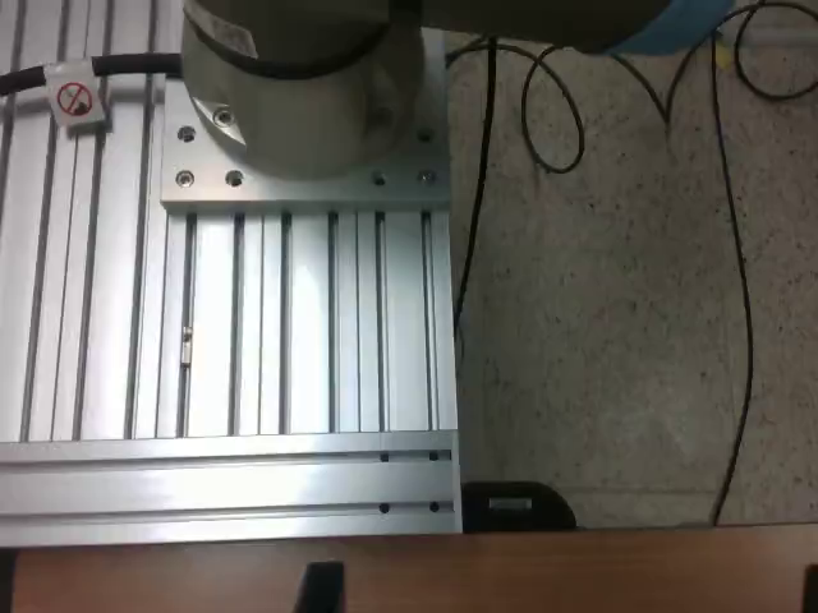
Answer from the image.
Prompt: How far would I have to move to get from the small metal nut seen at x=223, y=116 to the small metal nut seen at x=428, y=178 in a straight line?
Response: 13.0 cm.

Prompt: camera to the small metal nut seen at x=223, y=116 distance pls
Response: 46.8 cm.

